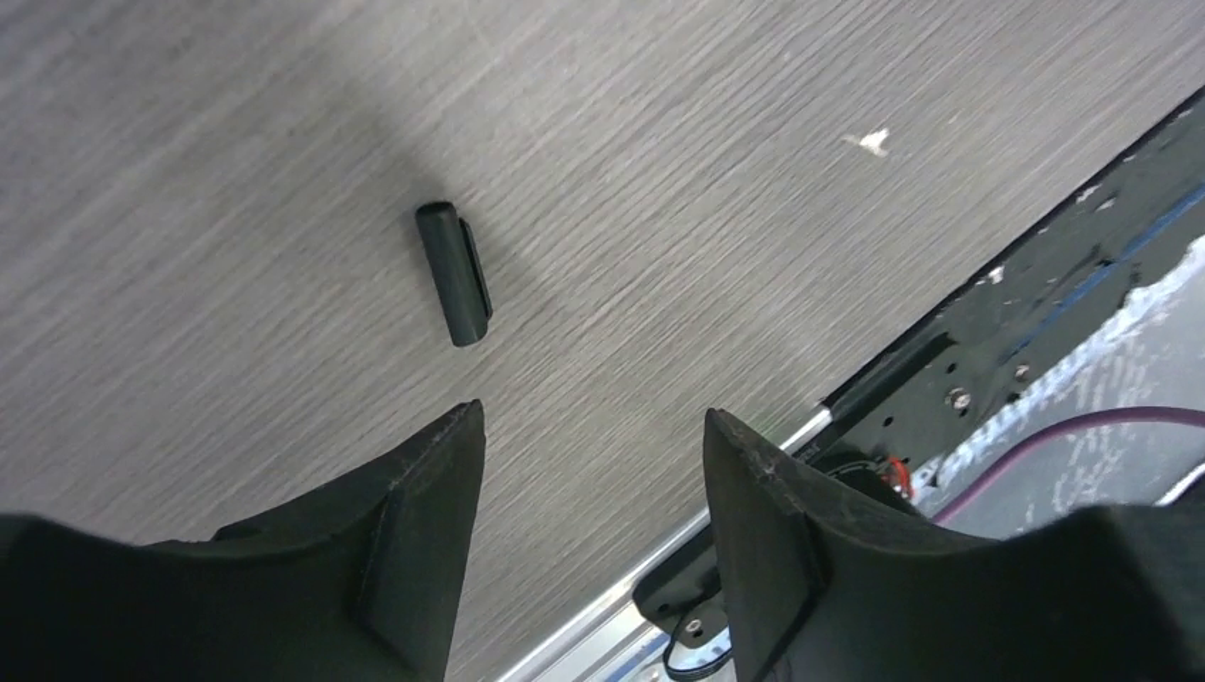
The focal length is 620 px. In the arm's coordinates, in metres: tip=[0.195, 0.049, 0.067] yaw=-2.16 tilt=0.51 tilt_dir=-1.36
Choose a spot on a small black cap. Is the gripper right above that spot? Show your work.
Small black cap: pixel (454, 273)
Where the gripper would land: (523, 311)
Error right in the picture ≈ -0.022 m
Error up in the picture ≈ 0.020 m
Picture right, in the arm's axes = (cos(yaw), sin(yaw)) = (cos(-2.16), sin(-2.16)) = (-0.556, -0.831)
Picture up, in the arm's axes = (-sin(yaw), cos(yaw)) = (0.831, -0.556)
Move = error right × picture right + error up × picture up = -0.022 × (-0.556, -0.831) + 0.020 × (0.831, -0.556) = (0.029, 0.007) m
New position = tip + move = (0.195, 0.049) + (0.029, 0.007) = (0.224, 0.056) m
Distance to move = √(0.029² + 0.007²) = 0.030 m
Lined up (within 0.02 m)? 0.030 ≥ 0.02, so no
